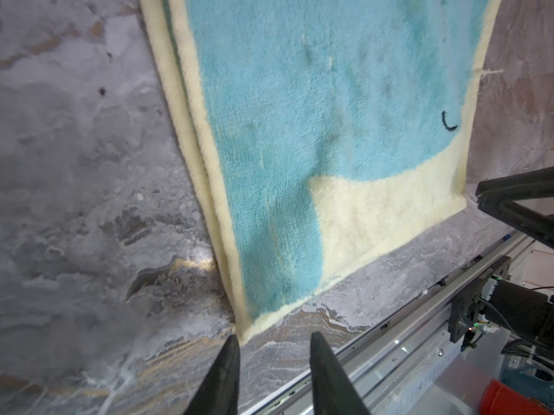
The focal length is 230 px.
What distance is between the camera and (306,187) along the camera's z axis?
12.0 centimetres

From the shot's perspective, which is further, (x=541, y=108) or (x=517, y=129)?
(x=541, y=108)

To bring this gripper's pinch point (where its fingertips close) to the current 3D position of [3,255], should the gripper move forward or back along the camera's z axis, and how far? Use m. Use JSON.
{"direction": "back", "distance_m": 0.020}

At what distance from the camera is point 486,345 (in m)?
0.463

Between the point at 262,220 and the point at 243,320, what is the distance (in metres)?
0.051

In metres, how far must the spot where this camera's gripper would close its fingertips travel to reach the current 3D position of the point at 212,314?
0.039

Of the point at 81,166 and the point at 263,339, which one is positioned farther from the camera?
the point at 263,339

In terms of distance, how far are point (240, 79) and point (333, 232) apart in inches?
3.53

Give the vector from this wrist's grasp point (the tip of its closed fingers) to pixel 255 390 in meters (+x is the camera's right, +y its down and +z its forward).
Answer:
(-0.012, 0.054, 0.050)

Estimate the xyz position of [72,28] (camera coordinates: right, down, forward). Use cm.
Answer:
(-6.3, -5.2, 7.2)

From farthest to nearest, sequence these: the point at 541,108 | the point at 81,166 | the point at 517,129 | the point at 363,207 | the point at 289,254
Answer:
the point at 541,108 → the point at 517,129 → the point at 363,207 → the point at 289,254 → the point at 81,166

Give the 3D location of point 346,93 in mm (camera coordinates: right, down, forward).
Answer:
(36, -55, 122)

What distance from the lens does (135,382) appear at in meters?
0.102

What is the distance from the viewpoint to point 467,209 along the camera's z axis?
0.905 feet

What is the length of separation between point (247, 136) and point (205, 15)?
4.3cm

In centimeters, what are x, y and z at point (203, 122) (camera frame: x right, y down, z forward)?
(-2.9, -3.1, 9.3)

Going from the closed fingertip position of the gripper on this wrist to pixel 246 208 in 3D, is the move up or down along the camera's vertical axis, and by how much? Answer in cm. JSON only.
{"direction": "up", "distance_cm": 5.2}

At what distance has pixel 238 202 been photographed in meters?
0.107

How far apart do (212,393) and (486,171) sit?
362 millimetres

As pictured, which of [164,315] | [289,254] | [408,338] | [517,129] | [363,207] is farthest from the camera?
[517,129]

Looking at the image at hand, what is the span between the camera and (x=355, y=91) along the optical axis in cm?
12.5

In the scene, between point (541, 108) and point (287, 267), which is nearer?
point (287, 267)

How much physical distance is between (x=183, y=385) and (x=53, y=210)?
96mm

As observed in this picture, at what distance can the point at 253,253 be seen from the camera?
0.383 ft

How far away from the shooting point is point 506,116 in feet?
0.940

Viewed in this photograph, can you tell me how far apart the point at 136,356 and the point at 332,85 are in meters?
0.148

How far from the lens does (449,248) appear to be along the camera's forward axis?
0.886ft
